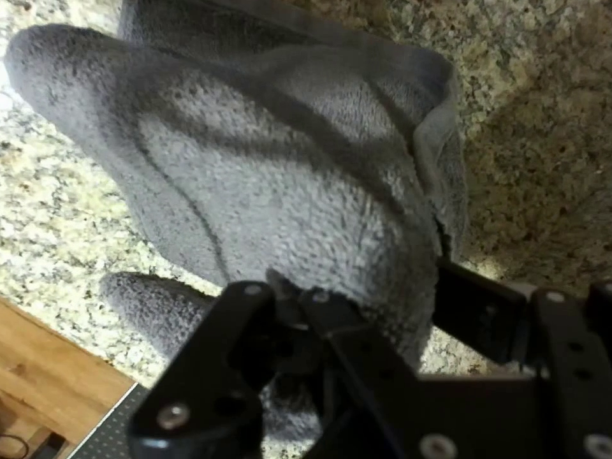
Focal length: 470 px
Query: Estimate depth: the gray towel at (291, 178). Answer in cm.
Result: 14.0
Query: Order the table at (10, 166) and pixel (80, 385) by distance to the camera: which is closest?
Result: table at (10, 166)
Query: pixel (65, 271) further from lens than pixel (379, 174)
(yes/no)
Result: Yes.
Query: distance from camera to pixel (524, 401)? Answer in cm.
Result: 8.5
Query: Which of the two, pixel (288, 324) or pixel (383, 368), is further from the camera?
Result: pixel (288, 324)
